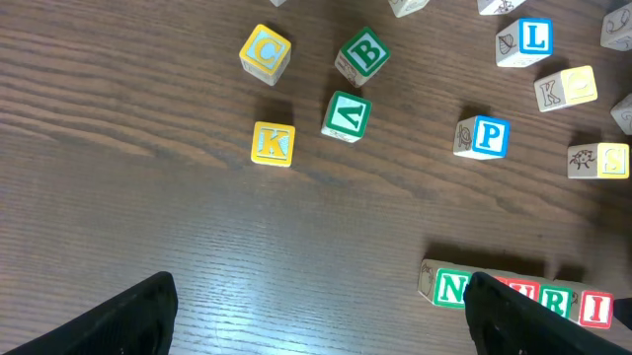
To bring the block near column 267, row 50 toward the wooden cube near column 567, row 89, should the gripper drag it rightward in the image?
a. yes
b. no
a. yes
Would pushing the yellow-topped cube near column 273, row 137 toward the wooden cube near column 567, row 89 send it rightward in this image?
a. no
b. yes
b. yes
